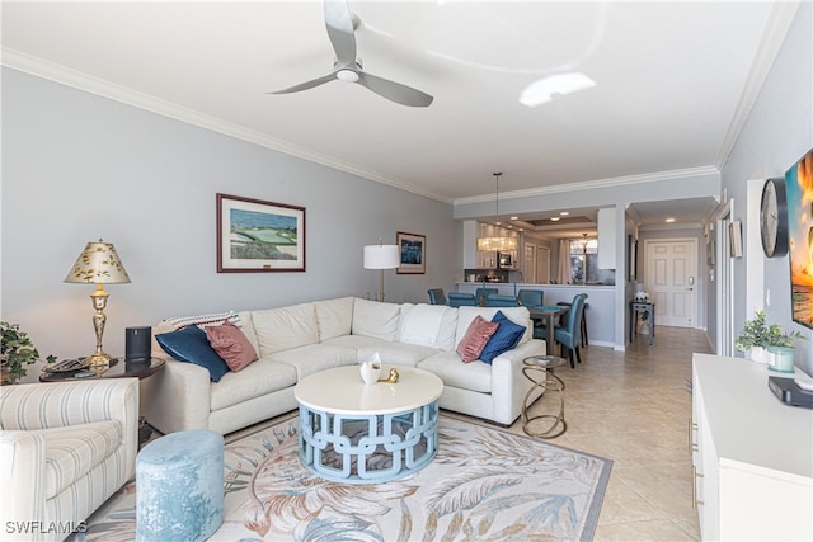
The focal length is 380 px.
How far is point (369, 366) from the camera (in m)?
2.684
